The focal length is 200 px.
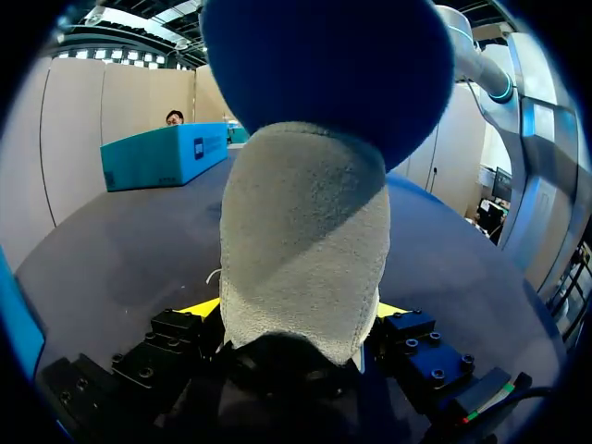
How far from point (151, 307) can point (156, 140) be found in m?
0.38

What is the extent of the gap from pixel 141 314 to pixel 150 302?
0.01m

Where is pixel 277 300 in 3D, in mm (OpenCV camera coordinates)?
(-5, 24, 61)

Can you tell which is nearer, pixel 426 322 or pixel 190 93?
pixel 426 322

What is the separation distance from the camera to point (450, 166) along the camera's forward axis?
70.22 inches

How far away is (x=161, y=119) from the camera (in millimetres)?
1796

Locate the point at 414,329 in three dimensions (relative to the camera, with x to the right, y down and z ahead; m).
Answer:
(0.048, 0.041, 0.059)

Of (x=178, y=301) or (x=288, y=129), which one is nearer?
(x=288, y=129)

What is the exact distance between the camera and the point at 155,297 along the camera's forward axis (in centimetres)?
12.9

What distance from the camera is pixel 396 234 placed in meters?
0.25

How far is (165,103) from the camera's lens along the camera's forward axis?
5.703ft

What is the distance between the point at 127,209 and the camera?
0.27 m

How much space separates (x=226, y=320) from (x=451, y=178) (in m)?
2.79

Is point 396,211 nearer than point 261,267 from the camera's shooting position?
No

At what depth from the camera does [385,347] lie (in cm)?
6.4

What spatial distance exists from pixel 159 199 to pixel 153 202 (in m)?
0.01

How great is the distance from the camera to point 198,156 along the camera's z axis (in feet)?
1.46

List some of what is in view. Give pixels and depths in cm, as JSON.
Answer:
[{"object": "teal shoebox", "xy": [167, 155], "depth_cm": 34.6}]
